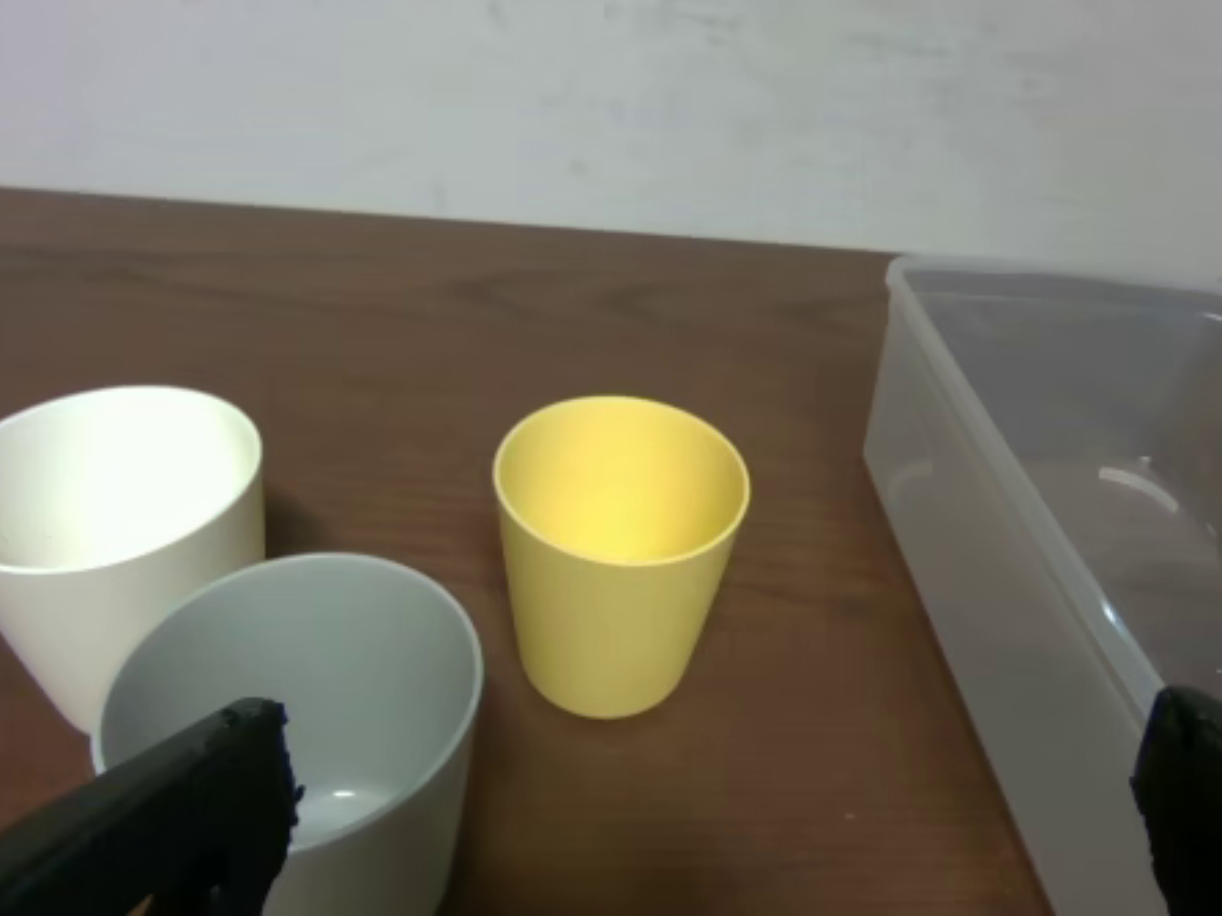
1. Is the white cup at (94, 509) positioned on the right or on the left of the container at (1078, 425), as seen in the image?
left
2. Which way, closer to the camera or farther from it, must the white cup at (94, 509) be carried to arrive at the container at (1078, 425)?
farther
3. Would the yellow cup at (621, 479) be narrow enough to fit between fingers spread 1 in apart? Reply YES or NO.
NO
4. Work out the camera-relative left/right, up/down and forward/back move that takes the yellow cup at (621, 479) to the spot where the white cup at (94, 509) is.
left by 6.2 in, then down by 0.3 in, then back by 1.4 in
